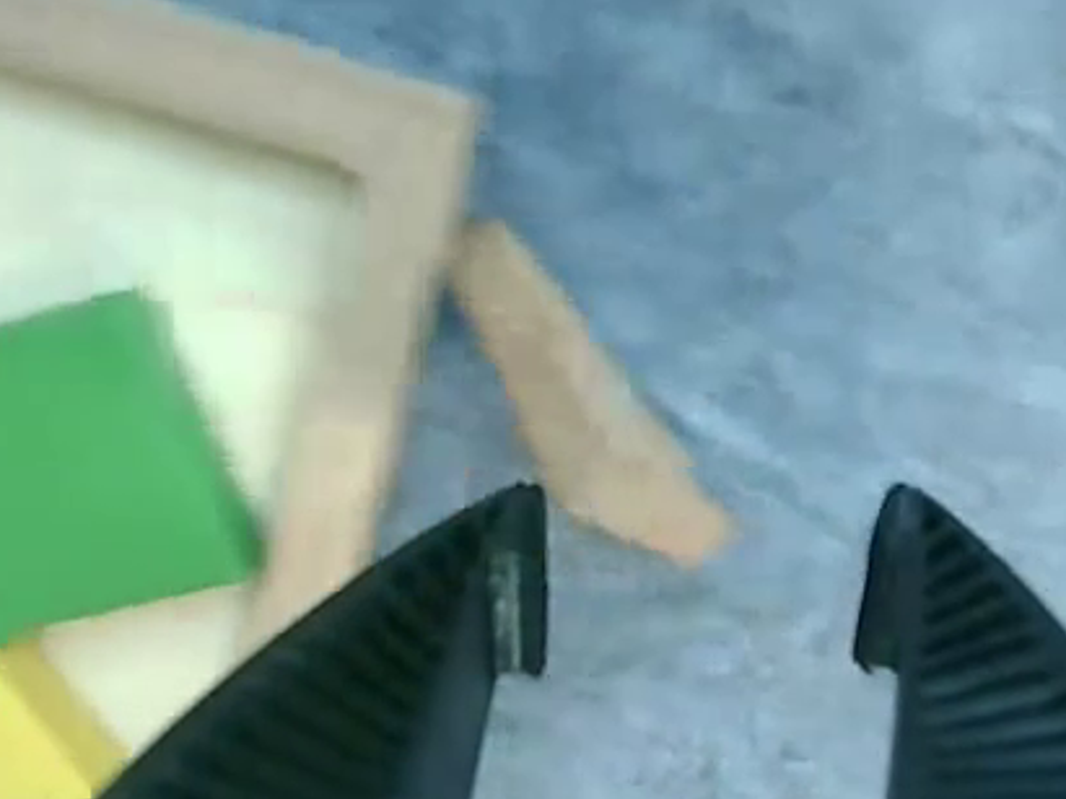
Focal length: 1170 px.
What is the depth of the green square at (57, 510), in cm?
13.9
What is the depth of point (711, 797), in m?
0.157
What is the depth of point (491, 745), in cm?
15.4
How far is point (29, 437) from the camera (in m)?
0.129
